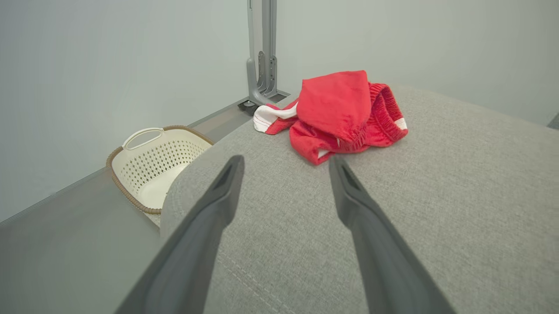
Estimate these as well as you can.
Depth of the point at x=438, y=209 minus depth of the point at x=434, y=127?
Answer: -10.0 centimetres.
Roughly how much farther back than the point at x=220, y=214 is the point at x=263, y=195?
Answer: 15.1 centimetres.
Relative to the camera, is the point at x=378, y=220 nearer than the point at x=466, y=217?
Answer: Yes.
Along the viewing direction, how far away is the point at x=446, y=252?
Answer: 17.6 centimetres.
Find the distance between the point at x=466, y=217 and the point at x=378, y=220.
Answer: 19.8 centimetres.
